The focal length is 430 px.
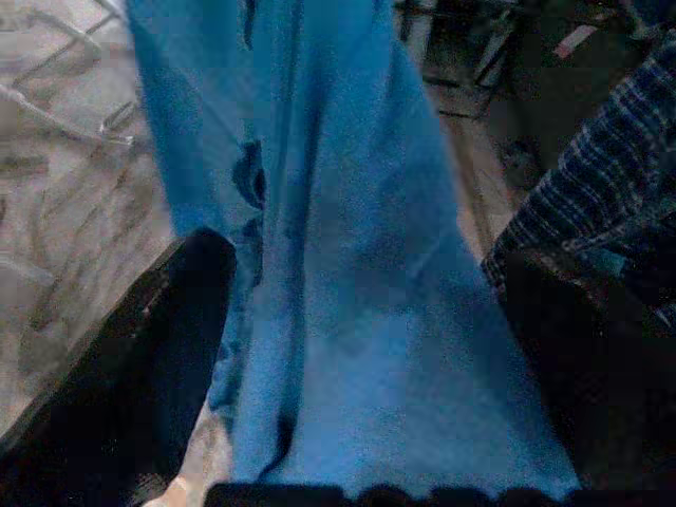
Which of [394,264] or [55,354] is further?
[55,354]

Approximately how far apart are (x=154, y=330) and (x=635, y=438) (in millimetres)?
73

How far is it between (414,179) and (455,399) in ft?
0.15

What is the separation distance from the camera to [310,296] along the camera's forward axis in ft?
0.32

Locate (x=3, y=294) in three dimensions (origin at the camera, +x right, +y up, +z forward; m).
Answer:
(-0.641, -0.086, 0.814)

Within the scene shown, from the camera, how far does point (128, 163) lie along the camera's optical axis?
3.334ft

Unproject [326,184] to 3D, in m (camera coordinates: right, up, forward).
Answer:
(-0.003, 0.014, 0.096)

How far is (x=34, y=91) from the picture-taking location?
1.08m

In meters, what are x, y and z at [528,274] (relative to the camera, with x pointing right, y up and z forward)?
(0.040, -0.005, 0.089)

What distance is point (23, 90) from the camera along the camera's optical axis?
3.543ft

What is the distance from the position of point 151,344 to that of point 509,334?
67 millimetres

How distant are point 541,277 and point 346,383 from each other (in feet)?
0.15

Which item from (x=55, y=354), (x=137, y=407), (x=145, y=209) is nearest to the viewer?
(x=137, y=407)

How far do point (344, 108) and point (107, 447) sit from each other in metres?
0.07

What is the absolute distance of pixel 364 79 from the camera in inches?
3.45

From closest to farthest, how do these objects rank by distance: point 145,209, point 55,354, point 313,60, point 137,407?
point 137,407
point 313,60
point 55,354
point 145,209

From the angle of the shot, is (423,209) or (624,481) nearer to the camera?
(624,481)

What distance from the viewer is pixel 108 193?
0.96 meters

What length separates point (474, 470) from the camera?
0.08 metres

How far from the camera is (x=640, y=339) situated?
63 millimetres

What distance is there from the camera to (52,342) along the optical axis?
781 mm

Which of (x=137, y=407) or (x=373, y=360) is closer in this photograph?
(x=137, y=407)

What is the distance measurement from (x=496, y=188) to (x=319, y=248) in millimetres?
1134
